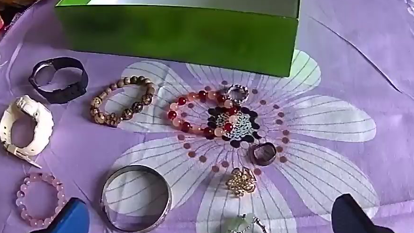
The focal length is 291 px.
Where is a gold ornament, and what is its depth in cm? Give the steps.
Location: (241, 182)
Opposite edges: (235, 194), (249, 169)
Span in pixels = sqrt((249 - 235)^2 + (194 - 169)^2) = 29 px
True span: about 2.2 cm
Distance = focal length * true span / span in pixels = 291 * 2.2 / 29 = 22.1 cm
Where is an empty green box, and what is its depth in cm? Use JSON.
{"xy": [178, 36], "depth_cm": 28.6}
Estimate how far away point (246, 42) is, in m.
0.272
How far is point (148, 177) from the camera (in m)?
0.237
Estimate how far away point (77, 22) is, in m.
0.303
